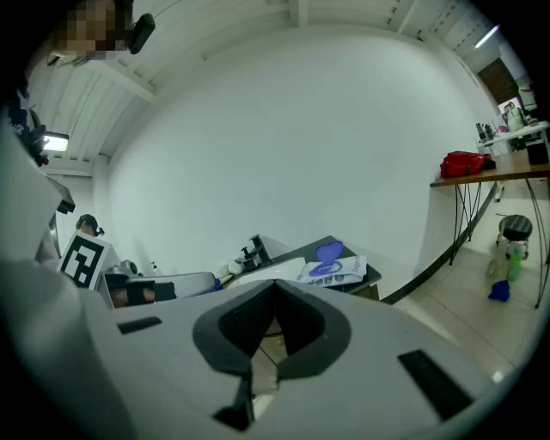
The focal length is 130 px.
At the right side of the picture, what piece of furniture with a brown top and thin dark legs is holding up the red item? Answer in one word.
Table

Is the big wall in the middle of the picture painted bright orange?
No, it's white.

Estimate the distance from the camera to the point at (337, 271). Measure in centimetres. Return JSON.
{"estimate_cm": 33.2}

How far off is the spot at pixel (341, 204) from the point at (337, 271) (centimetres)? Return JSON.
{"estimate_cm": 48.4}

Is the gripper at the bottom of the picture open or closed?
The gripper is open, with a gap between its jaws.

